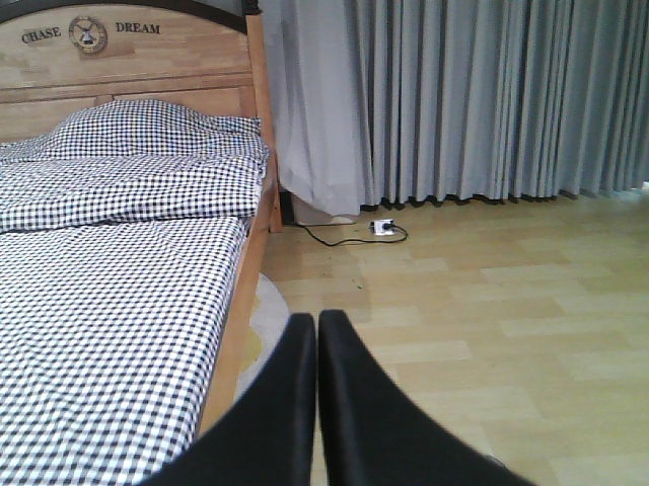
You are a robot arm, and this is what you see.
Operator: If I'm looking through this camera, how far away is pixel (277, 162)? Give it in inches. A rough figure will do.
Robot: 95 in.
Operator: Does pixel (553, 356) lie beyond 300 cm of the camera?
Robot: Nope.
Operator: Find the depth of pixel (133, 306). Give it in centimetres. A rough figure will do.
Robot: 102 cm.
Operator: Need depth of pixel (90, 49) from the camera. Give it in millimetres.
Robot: 2180 mm.
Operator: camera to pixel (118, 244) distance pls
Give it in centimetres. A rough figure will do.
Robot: 131 cm.
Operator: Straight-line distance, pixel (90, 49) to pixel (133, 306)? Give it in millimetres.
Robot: 1588 mm.
